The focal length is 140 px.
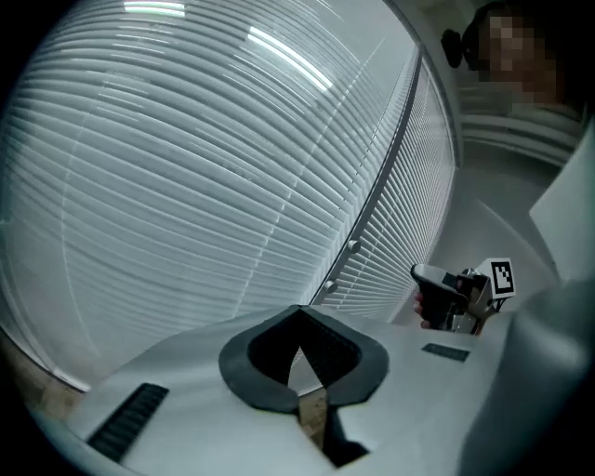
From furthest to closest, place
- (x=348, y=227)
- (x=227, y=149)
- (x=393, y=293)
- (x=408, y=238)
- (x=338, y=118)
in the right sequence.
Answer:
(x=393, y=293)
(x=408, y=238)
(x=348, y=227)
(x=338, y=118)
(x=227, y=149)

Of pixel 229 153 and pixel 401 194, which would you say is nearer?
pixel 229 153

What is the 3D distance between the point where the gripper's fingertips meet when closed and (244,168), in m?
0.192

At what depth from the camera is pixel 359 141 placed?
25.8 cm

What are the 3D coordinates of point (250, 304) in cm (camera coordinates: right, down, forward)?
(-9.9, 14.0, 27.1)

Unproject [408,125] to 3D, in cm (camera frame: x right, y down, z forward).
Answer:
(36.6, -37.0, 31.4)

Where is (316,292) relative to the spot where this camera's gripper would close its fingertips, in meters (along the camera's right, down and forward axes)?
(0.039, 0.080, 0.217)

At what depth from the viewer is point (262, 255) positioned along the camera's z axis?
25.0 centimetres

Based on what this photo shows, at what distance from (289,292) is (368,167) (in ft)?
1.142

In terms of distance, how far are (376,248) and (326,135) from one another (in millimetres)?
359

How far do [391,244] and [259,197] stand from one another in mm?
495

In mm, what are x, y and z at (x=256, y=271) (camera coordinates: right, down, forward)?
(-78, 64, 254)

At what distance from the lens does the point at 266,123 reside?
172 mm

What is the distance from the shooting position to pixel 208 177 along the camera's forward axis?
0.166m

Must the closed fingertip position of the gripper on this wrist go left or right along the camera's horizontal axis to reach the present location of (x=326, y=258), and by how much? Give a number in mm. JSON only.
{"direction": "right", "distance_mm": 61}

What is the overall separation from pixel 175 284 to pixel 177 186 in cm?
15.9

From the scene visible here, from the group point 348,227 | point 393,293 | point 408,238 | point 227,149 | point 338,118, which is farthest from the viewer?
point 393,293

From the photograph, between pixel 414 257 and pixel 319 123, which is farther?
pixel 414 257

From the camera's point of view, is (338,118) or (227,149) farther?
(338,118)

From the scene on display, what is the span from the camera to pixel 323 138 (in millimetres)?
222

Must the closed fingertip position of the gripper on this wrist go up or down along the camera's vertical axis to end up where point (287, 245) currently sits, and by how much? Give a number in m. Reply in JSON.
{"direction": "up", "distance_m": 0.038}

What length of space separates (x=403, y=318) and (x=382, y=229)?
3.983 ft

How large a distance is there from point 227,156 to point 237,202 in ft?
0.222

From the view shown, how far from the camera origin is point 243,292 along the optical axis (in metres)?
0.254

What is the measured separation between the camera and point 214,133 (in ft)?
0.482

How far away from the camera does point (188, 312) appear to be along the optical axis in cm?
20.9

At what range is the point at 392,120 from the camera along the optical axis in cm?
26.7
